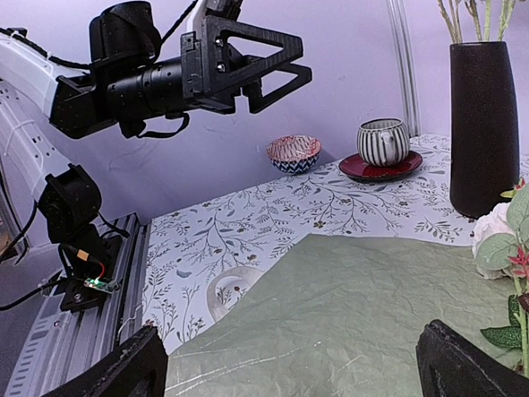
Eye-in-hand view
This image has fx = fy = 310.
From the end effector fingertips to the black vase located at 484,104 it is 13 inches.
